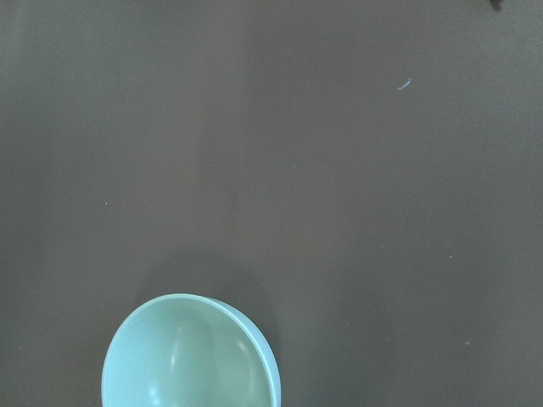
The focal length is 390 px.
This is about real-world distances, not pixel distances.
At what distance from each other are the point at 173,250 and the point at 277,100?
0.153m

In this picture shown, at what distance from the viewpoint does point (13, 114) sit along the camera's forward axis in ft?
1.388

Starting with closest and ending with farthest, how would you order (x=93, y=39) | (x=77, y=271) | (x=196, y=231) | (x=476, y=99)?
1. (x=476, y=99)
2. (x=196, y=231)
3. (x=77, y=271)
4. (x=93, y=39)

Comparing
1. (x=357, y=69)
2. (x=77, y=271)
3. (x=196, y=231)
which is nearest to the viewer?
(x=357, y=69)

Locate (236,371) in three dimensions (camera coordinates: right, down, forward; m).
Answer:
(-0.028, 0.129, 0.298)

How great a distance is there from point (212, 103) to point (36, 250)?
23.2 centimetres

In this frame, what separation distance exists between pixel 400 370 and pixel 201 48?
11.91 inches

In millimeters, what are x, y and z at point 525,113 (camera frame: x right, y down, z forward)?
(164, -58, 254)

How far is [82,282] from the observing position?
365mm

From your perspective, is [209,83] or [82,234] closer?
[209,83]

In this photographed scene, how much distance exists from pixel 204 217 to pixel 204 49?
0.149m

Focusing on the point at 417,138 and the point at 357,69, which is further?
the point at 357,69

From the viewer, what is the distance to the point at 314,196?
0.976 ft

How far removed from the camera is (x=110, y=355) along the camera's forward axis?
27.5 centimetres

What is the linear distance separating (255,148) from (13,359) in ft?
1.046

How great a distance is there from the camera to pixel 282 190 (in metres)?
0.307

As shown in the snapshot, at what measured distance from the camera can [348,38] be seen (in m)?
0.302

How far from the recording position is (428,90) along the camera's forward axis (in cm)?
27.7

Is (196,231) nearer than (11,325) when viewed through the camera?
Yes

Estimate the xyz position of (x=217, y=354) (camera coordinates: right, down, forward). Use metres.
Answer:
(-0.042, 0.118, 0.302)

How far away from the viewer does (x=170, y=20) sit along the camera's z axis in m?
0.363

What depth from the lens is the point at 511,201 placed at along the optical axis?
0.826 feet

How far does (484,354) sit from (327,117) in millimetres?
194
